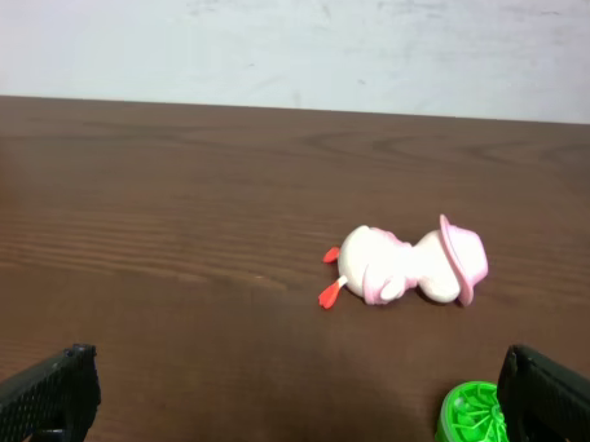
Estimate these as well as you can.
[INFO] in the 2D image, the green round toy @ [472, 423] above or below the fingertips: Below.
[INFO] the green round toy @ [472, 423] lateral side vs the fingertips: Right.
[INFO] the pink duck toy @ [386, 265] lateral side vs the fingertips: Right.
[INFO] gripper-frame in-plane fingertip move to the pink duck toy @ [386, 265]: Right by 6.6 cm, down by 8.9 cm.
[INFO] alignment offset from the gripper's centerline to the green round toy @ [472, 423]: Right by 9.5 cm, down by 12.1 cm.
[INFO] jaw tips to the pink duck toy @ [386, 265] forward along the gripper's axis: 18.3 cm.
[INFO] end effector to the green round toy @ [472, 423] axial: 7.9 cm.
